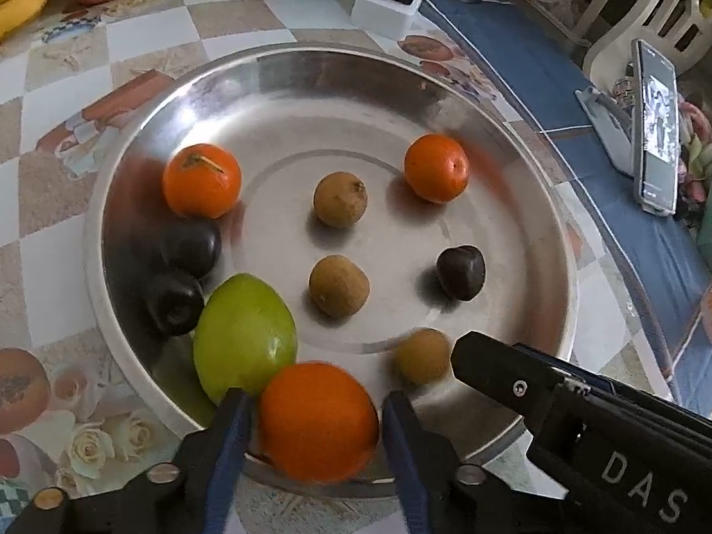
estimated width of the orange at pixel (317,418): 33 mm
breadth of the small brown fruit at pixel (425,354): 25 mm
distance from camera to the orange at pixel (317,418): 99 mm
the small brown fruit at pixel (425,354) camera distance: 162 mm
